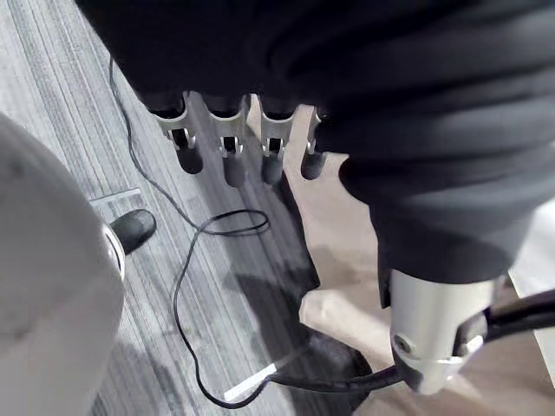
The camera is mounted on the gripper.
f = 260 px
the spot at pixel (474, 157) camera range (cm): 5.3
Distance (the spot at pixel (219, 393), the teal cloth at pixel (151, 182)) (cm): not in the image
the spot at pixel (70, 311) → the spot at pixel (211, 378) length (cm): 48.3
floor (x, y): (69, 95)
